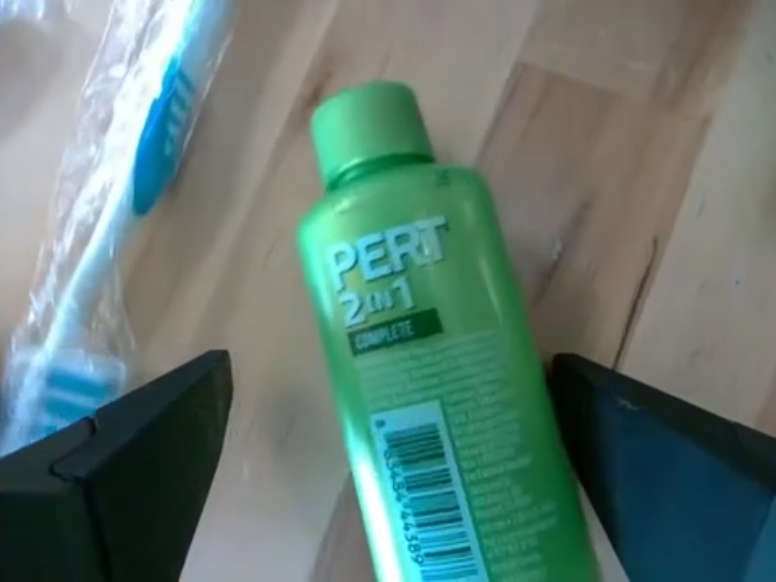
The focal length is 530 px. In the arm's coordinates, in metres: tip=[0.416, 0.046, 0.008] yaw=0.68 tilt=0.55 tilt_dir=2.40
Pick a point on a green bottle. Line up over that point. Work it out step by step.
Green bottle: pixel (430, 372)
Going straight down, the gripper lands at: (392, 386)
Offset right in the image ≈ 0.006 m
Offset up in the image ≈ 0.001 m
Image right, in the arm's axes = (cos(yaw), sin(yaw)) = (cos(0.68), sin(0.68)) = (0.778, 0.629)
Image up, in the arm's axes = (-sin(yaw), cos(yaw)) = (-0.629, 0.778)
Move = offset right × image right + offset up × image up = 0.006 × (0.778, 0.629) + 0.001 × (-0.629, 0.778) = (0.004, 0.005) m
Target = tip + move = (0.416, 0.046) + (0.004, 0.005) = (0.420, 0.051) m
Distance to move = √(0.004² + 0.005²) = 0.006 m
Lined up to begin with (within 0.02 m)? 0.006 < 0.02, so yes
